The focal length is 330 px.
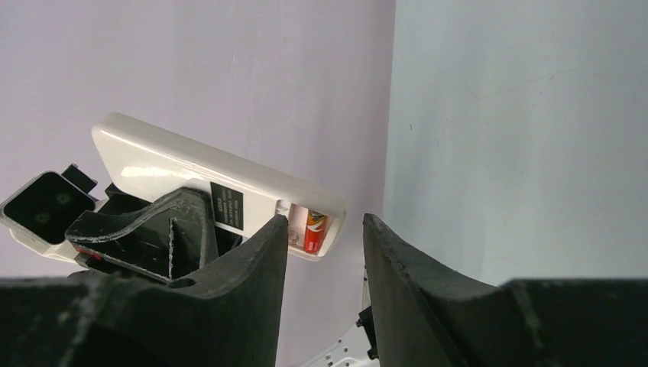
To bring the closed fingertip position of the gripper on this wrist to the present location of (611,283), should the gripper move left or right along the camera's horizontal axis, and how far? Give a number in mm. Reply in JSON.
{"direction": "right", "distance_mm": 31}

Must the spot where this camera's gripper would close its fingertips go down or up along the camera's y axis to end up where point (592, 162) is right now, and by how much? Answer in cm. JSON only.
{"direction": "up", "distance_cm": 4.0}

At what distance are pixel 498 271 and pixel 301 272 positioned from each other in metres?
0.44

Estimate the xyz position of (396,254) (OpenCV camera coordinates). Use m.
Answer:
(0.021, 0.020, 0.096)

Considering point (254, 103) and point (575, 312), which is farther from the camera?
point (254, 103)

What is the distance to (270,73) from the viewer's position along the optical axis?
0.69 m

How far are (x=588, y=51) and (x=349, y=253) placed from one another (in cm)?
58.7

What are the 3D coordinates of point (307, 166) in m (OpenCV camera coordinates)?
(-0.043, -0.042, 0.738)

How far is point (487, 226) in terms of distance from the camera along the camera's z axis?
45.7 cm

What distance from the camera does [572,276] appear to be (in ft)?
1.14

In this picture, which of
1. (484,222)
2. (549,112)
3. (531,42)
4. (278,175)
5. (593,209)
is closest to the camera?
(278,175)

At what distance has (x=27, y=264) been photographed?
570mm

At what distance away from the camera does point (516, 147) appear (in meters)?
0.42

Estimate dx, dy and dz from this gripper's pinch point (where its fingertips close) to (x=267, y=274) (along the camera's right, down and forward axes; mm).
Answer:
(-17, 9, -55)

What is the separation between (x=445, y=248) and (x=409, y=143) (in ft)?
0.71

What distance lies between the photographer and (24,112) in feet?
1.84

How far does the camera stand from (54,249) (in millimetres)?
229

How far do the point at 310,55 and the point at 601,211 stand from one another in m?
0.59

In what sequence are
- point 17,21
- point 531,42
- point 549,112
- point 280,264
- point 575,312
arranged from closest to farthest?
1. point 575,312
2. point 280,264
3. point 549,112
4. point 531,42
5. point 17,21

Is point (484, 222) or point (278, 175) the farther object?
point (484, 222)

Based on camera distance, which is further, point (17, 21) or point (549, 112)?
point (17, 21)

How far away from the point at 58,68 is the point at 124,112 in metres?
0.12

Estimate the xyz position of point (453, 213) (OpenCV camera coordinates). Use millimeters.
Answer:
(201, 46, 521)

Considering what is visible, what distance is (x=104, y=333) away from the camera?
32mm

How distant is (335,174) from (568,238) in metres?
0.48

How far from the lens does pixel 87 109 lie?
23.24 inches

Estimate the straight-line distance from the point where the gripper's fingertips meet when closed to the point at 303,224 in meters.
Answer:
0.02
